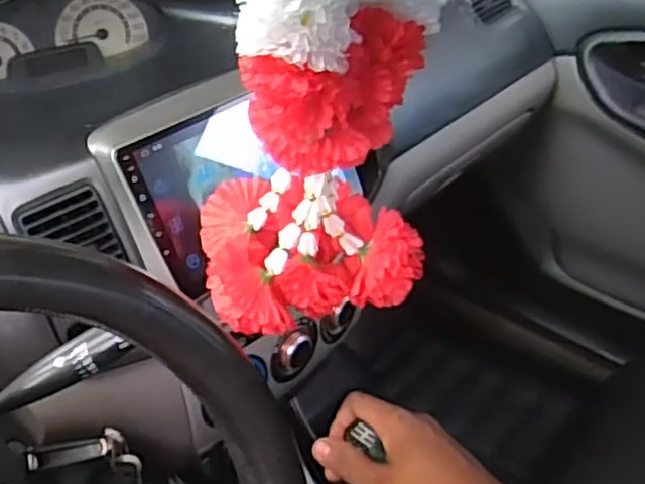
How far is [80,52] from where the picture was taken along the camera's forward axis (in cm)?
72.3

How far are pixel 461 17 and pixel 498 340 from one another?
0.561 metres

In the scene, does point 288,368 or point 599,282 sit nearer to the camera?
point 288,368

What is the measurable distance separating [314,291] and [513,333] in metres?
0.808

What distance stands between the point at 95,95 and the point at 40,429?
32.0cm

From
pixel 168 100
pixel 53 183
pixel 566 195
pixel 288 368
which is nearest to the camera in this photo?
pixel 53 183

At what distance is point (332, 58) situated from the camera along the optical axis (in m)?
0.358

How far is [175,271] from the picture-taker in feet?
1.725

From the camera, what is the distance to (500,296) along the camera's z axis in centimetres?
123.4

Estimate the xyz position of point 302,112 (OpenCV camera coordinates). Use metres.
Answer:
(-0.012, -0.073, 0.392)

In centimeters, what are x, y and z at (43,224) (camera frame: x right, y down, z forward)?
(-20.8, -1.3, 50.3)

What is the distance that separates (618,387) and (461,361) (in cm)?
29.5

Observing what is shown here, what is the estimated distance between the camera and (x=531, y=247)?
1.201 metres

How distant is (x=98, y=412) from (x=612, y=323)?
0.822 meters

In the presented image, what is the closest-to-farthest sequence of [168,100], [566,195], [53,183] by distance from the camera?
[53,183] < [168,100] < [566,195]

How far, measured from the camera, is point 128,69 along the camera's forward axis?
722 millimetres

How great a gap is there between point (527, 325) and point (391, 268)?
2.610 feet

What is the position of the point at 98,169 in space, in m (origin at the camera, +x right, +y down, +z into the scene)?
(-0.171, -0.055, 0.516)

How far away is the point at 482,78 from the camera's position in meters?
0.923

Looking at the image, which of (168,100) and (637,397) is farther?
(637,397)

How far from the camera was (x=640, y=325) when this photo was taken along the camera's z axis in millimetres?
1094

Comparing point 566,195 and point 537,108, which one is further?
point 566,195

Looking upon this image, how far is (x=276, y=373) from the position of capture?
0.648 m
